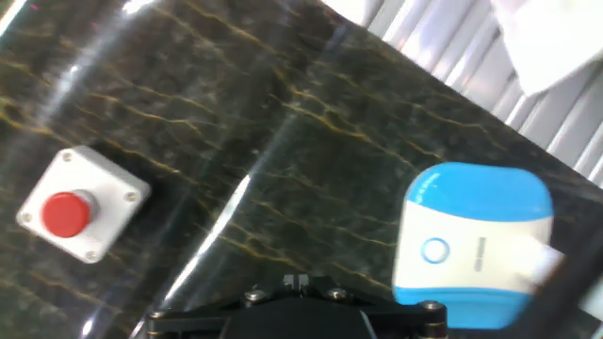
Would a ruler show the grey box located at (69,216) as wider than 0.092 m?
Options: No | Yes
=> No
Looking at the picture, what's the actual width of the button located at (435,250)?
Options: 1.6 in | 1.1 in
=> 1.1 in
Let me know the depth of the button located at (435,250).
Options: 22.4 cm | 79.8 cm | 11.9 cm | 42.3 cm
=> 42.3 cm
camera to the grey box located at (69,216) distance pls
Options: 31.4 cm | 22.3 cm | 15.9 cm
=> 31.4 cm
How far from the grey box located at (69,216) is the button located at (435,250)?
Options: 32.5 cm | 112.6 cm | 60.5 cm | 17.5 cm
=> 32.5 cm
